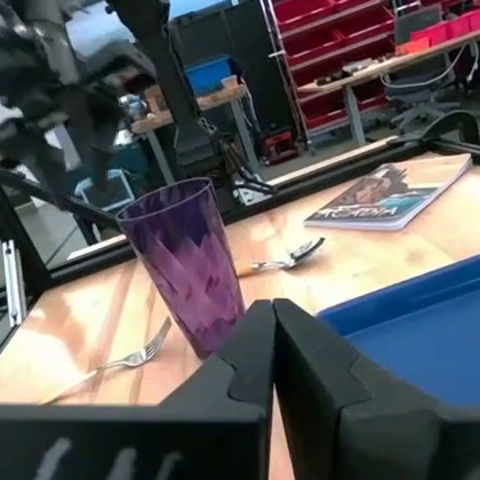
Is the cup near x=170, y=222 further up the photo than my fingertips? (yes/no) yes
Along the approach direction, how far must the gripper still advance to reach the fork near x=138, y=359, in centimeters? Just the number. 28.2
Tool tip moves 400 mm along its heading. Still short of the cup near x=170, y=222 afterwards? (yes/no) no
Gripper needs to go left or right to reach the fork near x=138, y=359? left
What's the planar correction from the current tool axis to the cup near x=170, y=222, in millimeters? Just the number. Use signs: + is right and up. [-57, -50]
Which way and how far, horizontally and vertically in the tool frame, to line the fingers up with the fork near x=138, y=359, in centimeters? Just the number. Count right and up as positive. [-10.4, -21.7]
